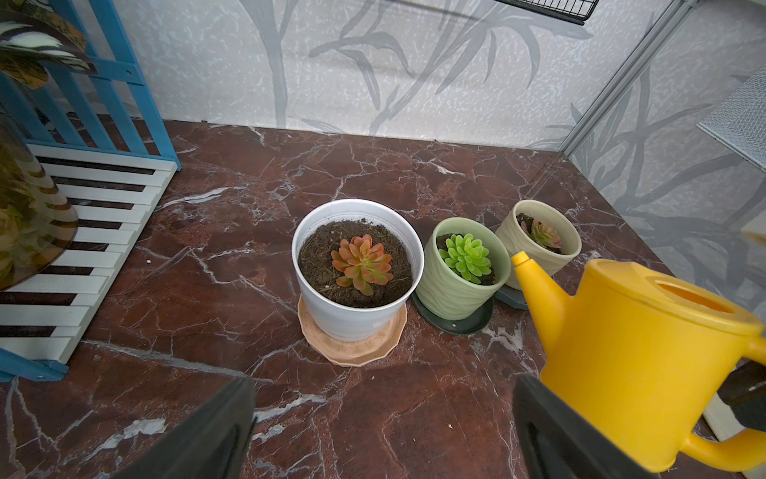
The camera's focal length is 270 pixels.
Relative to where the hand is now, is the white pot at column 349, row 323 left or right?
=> Left, that's it.
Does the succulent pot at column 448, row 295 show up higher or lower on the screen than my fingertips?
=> In the shot, the succulent pot at column 448, row 295 appears higher than the fingertips.
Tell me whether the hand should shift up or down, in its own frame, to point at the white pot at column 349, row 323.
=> Move the gripper down.
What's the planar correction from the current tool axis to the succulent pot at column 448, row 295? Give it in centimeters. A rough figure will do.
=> Shift 8 cm right and 12 cm down.
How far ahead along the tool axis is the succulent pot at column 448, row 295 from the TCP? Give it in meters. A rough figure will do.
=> 0.20 m or so.
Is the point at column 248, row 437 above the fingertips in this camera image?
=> No.
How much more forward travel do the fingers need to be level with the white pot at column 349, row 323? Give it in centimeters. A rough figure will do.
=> 12 cm along the approach axis.
